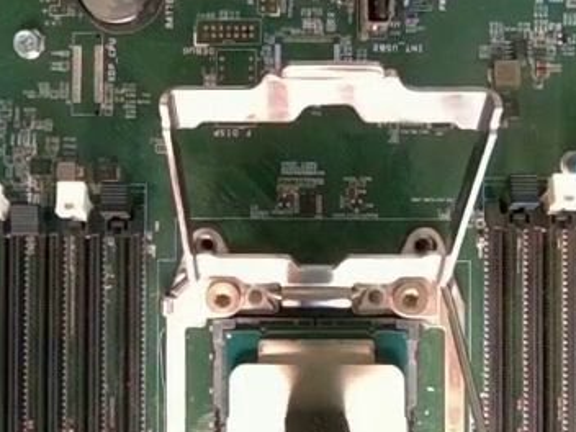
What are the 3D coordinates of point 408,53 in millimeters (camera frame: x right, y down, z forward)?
(31, -42, 164)

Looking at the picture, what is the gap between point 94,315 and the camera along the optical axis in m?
0.164

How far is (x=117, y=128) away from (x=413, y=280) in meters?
0.084

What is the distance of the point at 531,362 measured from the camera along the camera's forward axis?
16.5 cm

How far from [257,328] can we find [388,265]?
36mm

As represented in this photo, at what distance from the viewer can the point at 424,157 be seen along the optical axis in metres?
0.166

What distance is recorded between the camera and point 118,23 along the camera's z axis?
158 mm

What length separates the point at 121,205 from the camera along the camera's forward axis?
149mm

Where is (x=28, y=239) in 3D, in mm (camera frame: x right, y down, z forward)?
(-65, 6, 162)

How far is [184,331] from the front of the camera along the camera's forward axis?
0.165m

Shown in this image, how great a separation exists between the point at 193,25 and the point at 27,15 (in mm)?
44

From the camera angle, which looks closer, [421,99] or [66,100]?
[421,99]

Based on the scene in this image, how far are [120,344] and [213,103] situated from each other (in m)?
0.079

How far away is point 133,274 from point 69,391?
0.112 ft

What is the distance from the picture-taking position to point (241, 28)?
0.164 meters

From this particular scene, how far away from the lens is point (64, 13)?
6.42 inches

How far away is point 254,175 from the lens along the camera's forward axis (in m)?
0.166

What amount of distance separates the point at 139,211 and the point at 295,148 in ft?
0.141

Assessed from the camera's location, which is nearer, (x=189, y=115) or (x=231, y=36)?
(x=189, y=115)

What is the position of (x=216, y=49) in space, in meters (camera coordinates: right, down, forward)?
(-0.018, -0.043, 0.164)
